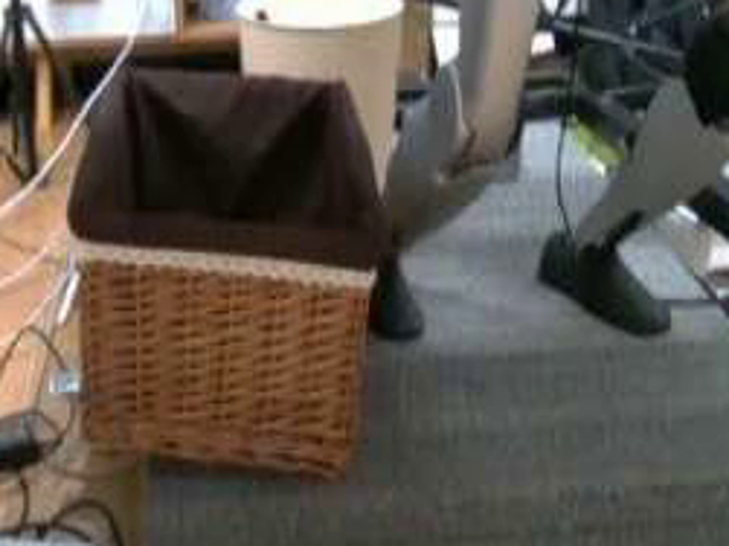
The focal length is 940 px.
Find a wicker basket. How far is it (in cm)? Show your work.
Position in the image: (225, 358)
Edges: (81, 345), (361, 373)
Span in the image = sqrt((361 - 81)**2 + (373 - 345)**2) = 281 px
Real span ~ 29.4 cm
Distance = focal length * real span / span in the image = 940 * 29.4 / 281 = 98.3 cm
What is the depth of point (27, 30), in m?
2.270
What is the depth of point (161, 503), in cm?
101.4
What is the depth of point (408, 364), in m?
1.207
